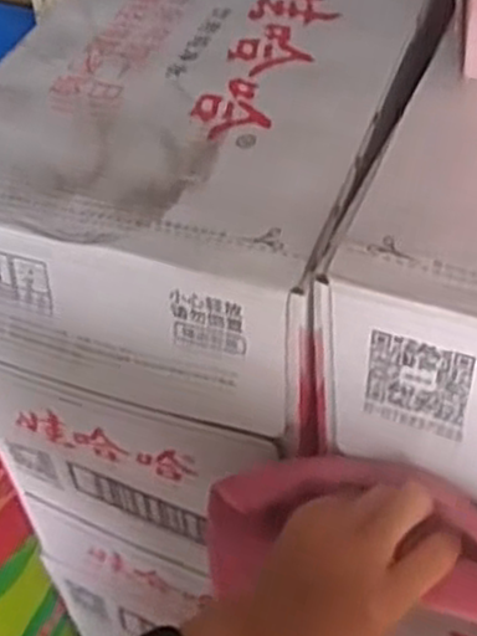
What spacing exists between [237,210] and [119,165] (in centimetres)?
8.0

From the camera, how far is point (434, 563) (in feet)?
1.431

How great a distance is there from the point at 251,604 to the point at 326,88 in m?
0.279

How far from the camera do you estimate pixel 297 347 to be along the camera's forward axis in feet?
1.451

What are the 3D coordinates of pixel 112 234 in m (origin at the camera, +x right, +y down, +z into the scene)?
(-0.064, -0.043, 0.451)

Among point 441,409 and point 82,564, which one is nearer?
point 441,409

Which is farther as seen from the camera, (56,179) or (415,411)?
(56,179)

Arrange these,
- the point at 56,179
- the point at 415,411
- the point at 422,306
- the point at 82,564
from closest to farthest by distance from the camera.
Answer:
1. the point at 422,306
2. the point at 415,411
3. the point at 56,179
4. the point at 82,564

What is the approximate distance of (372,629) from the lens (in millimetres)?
431

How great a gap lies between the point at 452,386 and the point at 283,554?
120 mm

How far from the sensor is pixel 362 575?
16.96 inches

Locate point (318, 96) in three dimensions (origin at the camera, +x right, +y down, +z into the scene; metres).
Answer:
(0.047, -0.129, 0.507)

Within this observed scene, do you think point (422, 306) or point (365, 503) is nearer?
point (422, 306)

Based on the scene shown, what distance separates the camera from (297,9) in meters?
0.572

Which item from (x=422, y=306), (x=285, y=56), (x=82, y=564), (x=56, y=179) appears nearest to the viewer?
(x=422, y=306)

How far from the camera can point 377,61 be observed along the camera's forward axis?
0.523 metres

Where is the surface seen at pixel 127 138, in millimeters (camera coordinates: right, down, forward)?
(-64, -103, 500)

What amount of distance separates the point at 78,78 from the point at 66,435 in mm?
229

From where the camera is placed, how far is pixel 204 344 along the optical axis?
0.459 metres

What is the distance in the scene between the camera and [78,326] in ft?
1.602

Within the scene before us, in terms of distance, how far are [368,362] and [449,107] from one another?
0.516 ft

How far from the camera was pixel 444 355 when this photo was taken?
1.323ft

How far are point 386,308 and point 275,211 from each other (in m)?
0.083
